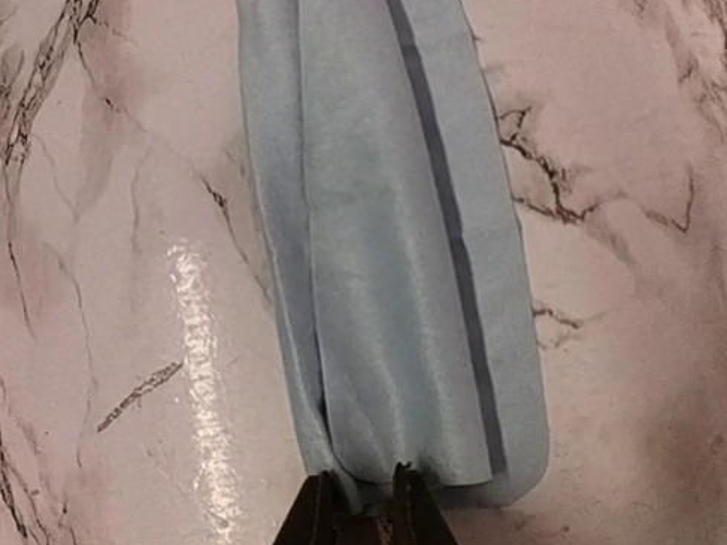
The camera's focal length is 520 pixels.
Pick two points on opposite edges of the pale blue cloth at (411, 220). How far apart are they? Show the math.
Real size ≈ 5.4 cm
Edge pixels: (267, 244), (510, 204)
Apparent size = √((510 − 267)² + (244 − 204)²) = 246 px
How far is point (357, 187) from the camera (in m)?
0.108
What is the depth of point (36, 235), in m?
0.129
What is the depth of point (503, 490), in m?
0.093
